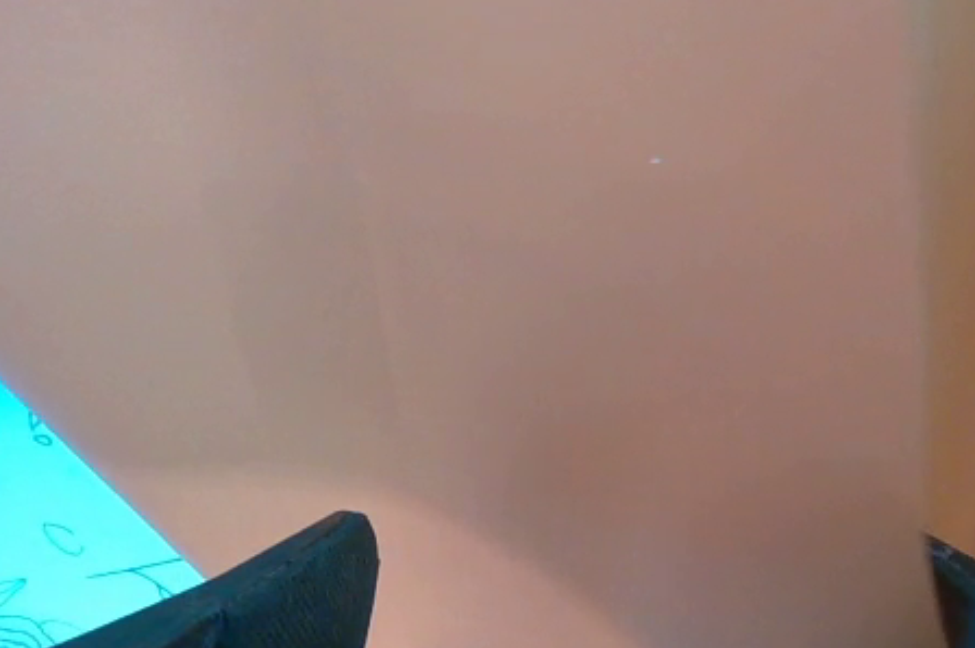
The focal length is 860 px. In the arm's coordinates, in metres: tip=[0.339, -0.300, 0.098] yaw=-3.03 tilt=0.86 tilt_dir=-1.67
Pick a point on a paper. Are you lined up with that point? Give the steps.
Paper: at (579, 229)
Spot straight below the gripper: (549, 485)
Gap right in the image ≈ 0.007 m
Gap up in the image ≈ 0.068 m
Image right, in the arm's axes = (cos(yaw), sin(yaw)) = (cos(-3.03), sin(-3.03)) = (-0.994, -0.111)
Image up, in the arm's axes = (-sin(yaw), cos(yaw)) = (0.111, -0.994)
Move = gap right × image right + gap up × image up = 0.007 × (-0.994, -0.111) + 0.068 × (0.111, -0.994) = (0.001, -0.068) m
New position = tip + move = (0.339, -0.300) + (0.001, -0.068) = (0.340, -0.368) m
Distance to move = √(0.001² + (-0.068)²) = 0.068 m
Lined up (within 0.02 m)? 0.068 ≥ 0.02, so no
